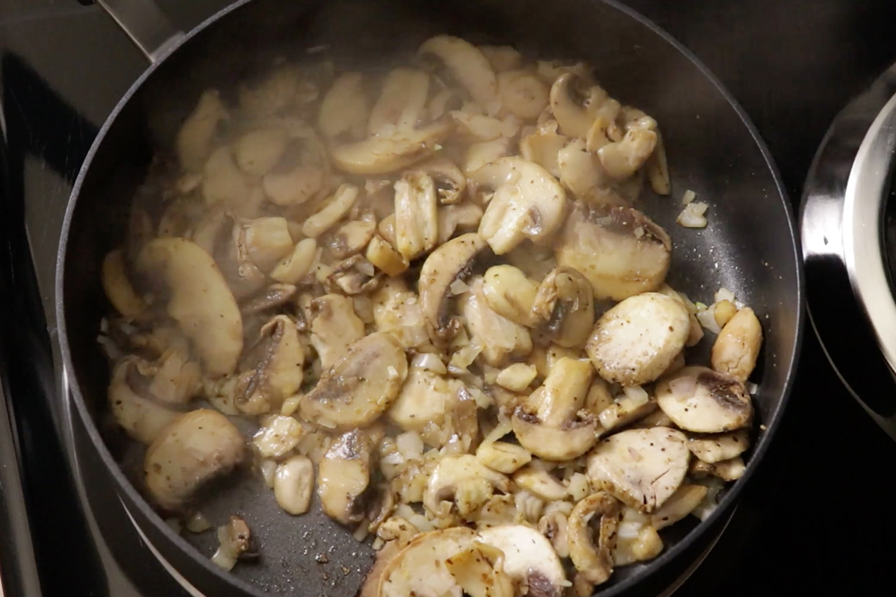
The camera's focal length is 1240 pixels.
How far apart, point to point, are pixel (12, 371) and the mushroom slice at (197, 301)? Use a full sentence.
Pixel (12, 371) and the mushroom slice at (197, 301) sit about 66 millimetres from each other.
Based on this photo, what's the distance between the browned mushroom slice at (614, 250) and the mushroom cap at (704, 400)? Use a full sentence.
The segment joining the browned mushroom slice at (614, 250) and the mushroom cap at (704, 400) has a length of 64 millimetres.
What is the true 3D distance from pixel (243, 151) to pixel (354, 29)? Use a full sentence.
From pixel (243, 151) to pixel (354, 29) it is 72 millimetres.
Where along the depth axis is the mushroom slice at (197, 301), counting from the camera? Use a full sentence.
The estimated depth of the mushroom slice at (197, 301) from the camera is 432 millimetres.
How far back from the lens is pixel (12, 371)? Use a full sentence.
The depth of pixel (12, 371) is 419 millimetres.
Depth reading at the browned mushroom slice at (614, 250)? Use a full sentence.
Measured from the camera, the browned mushroom slice at (614, 250) is 447 millimetres away.
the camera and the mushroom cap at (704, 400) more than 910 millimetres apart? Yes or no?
no
